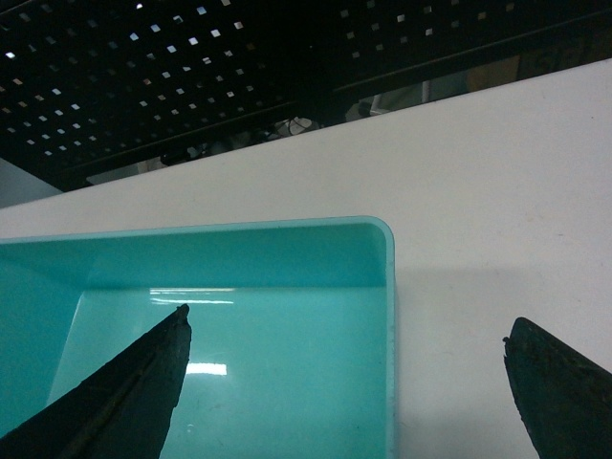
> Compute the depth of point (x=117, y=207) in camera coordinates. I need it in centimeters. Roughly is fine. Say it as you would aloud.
Forty-six centimetres
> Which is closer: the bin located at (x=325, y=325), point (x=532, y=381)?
Point (x=532, y=381)
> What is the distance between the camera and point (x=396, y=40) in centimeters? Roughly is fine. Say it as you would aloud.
Fifty-one centimetres
